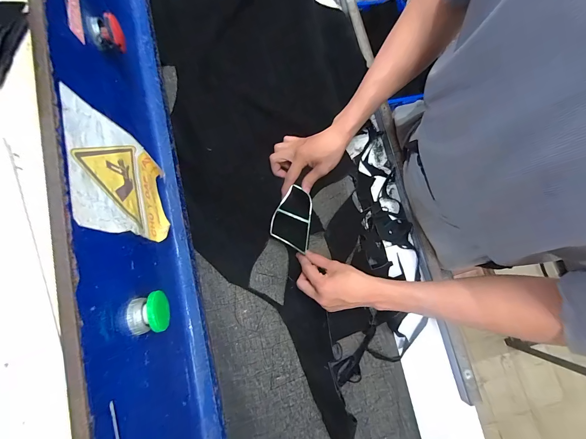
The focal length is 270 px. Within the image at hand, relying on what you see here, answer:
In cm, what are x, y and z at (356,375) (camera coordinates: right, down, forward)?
(10.8, 26.5, 45.4)

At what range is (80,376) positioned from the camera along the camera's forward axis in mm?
185

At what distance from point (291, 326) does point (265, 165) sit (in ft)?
0.989

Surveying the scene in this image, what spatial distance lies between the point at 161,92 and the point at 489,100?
1.476 ft

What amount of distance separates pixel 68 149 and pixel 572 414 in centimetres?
229.2

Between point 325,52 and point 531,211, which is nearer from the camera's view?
point 531,211

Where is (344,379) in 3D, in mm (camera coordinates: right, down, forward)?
(88, 274, 459)

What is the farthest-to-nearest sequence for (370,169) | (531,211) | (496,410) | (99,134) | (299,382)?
(496,410) > (370,169) > (299,382) > (99,134) > (531,211)

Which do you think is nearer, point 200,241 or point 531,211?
point 531,211

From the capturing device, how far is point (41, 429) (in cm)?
18.6

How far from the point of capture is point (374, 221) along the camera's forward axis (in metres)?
0.529

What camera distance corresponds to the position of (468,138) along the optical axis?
0.986 ft

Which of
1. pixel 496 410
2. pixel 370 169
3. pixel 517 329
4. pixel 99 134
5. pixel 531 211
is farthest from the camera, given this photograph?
pixel 496 410

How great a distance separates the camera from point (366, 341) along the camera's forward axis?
0.466 metres

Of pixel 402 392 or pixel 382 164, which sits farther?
pixel 382 164

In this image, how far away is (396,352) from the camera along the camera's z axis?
0.474 metres

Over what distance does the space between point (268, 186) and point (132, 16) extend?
1.153 feet

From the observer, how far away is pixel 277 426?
1.473 ft

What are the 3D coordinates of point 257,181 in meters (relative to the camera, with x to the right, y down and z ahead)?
(-0.068, -0.072, 0.516)

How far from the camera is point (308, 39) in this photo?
0.588m

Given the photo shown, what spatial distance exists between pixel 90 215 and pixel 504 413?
77.28 inches

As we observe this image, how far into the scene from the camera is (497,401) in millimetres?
1376

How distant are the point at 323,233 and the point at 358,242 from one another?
6.8 centimetres
